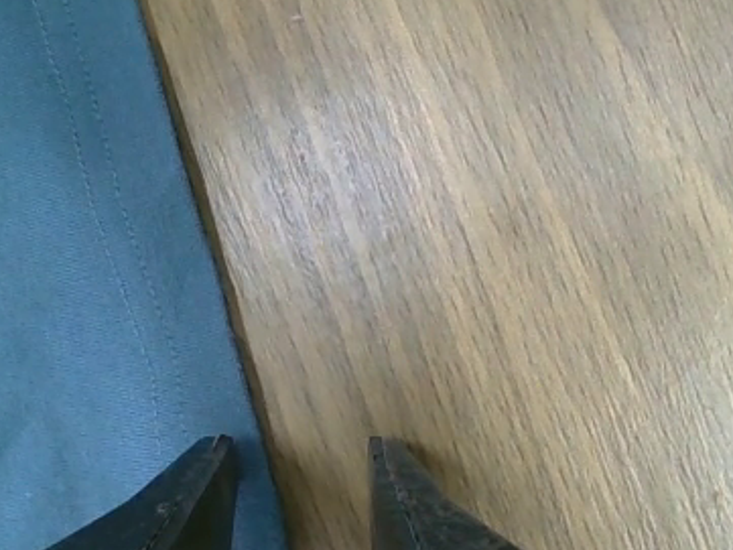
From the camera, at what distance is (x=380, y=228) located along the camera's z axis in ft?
0.484

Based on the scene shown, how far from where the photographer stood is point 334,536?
0.149 m

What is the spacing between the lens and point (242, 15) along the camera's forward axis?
0.152 metres

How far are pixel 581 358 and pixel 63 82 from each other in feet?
0.364

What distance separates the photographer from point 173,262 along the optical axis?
0.153 m

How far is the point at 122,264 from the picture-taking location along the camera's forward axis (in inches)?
6.07

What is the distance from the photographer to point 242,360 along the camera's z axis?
6.00 inches

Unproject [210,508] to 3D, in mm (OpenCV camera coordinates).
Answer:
(-25, 38, 125)

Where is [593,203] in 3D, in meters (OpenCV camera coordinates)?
(0.039, -0.012, 0.141)

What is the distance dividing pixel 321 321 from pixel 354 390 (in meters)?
0.014

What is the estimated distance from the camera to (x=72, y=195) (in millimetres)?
156

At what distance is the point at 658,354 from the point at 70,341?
111 millimetres

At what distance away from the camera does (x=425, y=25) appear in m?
0.146

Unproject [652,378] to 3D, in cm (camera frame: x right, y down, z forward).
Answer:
(5.0, 1.8, 13.9)

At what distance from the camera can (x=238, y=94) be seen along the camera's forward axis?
0.500 ft

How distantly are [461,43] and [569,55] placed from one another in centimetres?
1.8

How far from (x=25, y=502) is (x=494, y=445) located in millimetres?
97

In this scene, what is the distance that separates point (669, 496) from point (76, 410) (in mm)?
114
